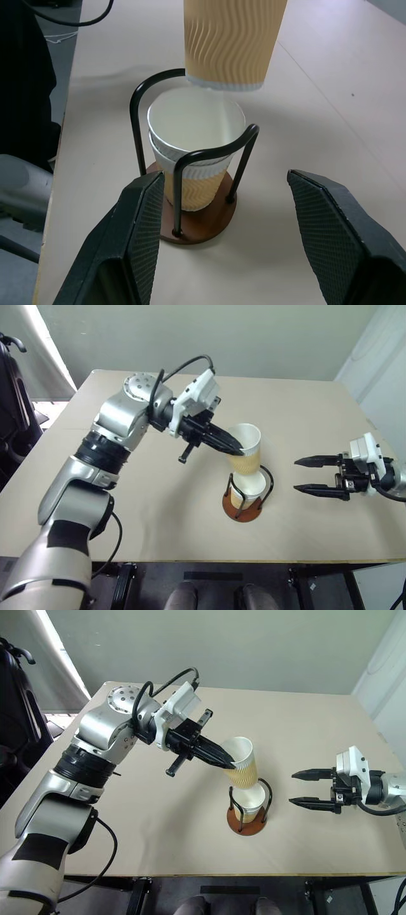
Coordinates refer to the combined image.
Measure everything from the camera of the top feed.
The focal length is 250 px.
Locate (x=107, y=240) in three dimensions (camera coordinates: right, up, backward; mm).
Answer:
(-23, -22, -63)

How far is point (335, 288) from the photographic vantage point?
70 mm

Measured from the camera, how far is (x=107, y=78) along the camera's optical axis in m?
0.370

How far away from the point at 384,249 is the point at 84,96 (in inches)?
14.30

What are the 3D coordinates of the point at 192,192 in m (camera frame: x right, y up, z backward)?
(-0.006, -0.032, -0.202)

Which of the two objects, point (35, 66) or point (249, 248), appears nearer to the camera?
point (249, 248)

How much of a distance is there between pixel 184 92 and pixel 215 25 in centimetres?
6.6

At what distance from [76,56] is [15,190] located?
0.747 ft

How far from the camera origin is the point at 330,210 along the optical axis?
7.2 centimetres

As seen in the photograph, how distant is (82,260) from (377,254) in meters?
0.070

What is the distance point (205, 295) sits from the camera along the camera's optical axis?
0.212 meters

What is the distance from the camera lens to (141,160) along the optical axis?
21.0 centimetres

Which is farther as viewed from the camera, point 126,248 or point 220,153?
point 220,153

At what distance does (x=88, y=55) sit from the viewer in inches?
15.58

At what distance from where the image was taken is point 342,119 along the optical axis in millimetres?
369

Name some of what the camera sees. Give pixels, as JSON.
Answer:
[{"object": "wire cup holder", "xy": [189, 220]}]

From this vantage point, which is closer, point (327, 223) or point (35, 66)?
point (327, 223)

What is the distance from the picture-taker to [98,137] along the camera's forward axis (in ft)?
1.002
